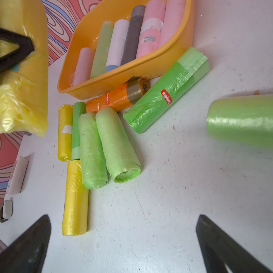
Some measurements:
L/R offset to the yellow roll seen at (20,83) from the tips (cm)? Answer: 12.5 cm left.
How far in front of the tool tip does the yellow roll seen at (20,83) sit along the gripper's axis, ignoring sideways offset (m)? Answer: 0.129 m.
